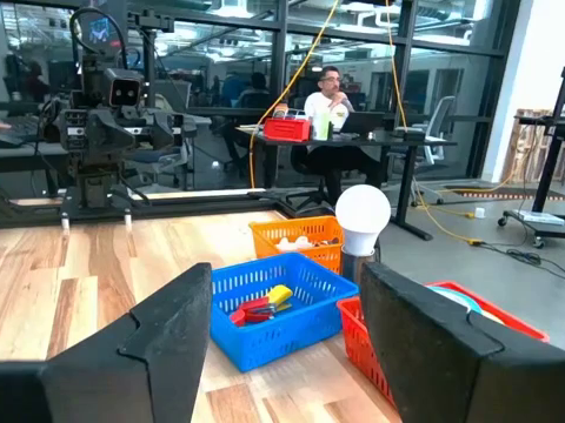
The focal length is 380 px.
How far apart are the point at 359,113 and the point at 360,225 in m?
2.65

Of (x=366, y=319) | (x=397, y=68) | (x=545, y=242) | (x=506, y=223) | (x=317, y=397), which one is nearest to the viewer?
(x=366, y=319)

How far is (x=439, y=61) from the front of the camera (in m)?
4.39

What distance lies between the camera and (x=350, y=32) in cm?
386.6

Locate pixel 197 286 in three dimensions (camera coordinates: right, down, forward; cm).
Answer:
(-2.0, 1.7, 8.7)

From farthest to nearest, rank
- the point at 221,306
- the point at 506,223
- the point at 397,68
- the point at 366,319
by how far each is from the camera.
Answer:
the point at 397,68 → the point at 506,223 → the point at 221,306 → the point at 366,319

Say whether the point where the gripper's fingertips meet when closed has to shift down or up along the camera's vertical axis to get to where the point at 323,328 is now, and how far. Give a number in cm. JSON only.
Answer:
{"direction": "down", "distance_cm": 10.1}

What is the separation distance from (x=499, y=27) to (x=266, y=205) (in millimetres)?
4931

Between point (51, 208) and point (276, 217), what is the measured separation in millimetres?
433

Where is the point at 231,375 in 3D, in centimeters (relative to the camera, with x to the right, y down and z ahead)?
(-4.7, 15.1, 34.6)

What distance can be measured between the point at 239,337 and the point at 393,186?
422.0cm

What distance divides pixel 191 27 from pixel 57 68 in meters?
1.23

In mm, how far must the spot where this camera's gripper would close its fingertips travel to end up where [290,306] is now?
363

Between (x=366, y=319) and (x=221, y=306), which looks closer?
(x=366, y=319)

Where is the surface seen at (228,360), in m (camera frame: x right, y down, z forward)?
(-0.052, 0.144, 0.366)

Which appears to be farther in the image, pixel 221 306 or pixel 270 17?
pixel 270 17

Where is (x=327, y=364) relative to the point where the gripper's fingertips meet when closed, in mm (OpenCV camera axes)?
(41, 131, 263)

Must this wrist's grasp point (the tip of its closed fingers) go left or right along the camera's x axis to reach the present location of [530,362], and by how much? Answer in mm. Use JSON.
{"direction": "right", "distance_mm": 30}

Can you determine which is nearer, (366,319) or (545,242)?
(366,319)

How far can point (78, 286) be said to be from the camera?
0.47 metres

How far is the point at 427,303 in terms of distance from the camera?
8.0cm

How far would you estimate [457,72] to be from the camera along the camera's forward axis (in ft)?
14.77

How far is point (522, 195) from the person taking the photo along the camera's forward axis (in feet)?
14.89

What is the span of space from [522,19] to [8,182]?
5.18 m

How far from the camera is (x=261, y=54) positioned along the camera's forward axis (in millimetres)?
3646

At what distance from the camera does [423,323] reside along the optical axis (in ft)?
0.25

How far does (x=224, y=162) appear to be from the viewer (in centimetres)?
380.7
